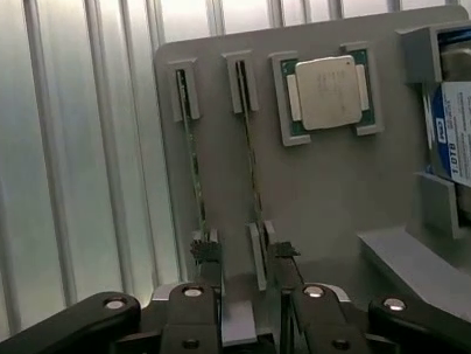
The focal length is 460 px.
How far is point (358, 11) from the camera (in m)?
0.30
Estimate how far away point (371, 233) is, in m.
0.30
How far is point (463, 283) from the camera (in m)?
0.22
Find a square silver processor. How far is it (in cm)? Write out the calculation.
Position in the image: (325, 80)
Opposite edges: (324, 59), (334, 127)
Apparent size = sqrt((334 - 324)^2 + (127 - 59)^2) = 69 px
Physical size: about 4.3 cm
Depth = focal length * physical size / apparent size = 460 * 4.3 / 69 = 28.7 cm
